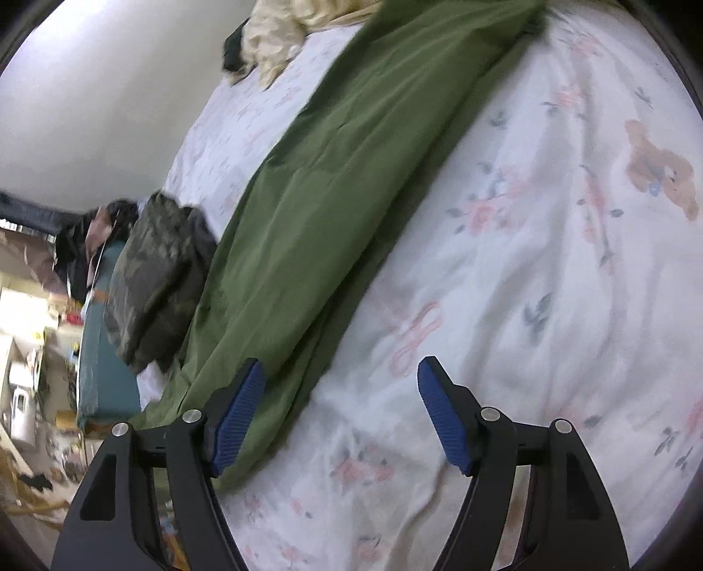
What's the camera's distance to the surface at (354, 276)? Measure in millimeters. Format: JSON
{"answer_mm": 171}

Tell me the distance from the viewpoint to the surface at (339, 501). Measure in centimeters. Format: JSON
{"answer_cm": 14.7}

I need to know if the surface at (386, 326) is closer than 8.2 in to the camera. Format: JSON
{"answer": true}

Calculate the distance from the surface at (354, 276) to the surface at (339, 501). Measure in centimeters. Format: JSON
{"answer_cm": 15.8}

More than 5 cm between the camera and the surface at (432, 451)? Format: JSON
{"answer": true}

